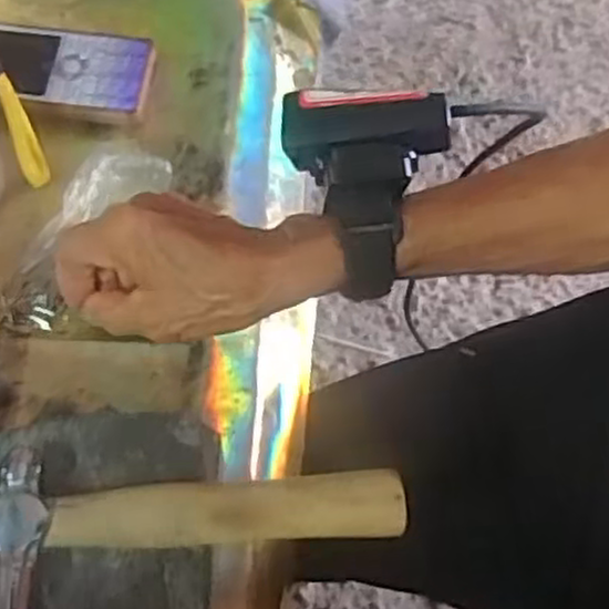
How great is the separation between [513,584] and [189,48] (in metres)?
0.350

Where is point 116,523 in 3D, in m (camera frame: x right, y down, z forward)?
(-0.069, 0.080, 0.295)

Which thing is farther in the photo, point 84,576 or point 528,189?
point 528,189

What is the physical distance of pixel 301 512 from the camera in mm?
299

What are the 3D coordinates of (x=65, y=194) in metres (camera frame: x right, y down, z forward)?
(-0.127, -0.058, 0.435)

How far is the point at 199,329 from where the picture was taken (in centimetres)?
35.7

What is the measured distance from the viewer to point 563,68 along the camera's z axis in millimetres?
1210

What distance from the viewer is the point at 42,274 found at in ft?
1.353

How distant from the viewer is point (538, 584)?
1.425 feet

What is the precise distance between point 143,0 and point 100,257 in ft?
0.683

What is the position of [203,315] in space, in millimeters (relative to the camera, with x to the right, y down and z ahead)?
(-44, 5, 351)

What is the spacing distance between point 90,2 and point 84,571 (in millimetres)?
347

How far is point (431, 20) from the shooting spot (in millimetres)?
1249

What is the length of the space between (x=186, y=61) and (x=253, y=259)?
0.603 feet

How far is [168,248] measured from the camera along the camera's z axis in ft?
1.143

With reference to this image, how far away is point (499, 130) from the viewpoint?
3.735ft

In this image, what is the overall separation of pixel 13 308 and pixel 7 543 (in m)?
0.154

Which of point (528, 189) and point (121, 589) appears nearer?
point (121, 589)

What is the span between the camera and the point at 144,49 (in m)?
0.472

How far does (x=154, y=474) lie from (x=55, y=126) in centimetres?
22.8
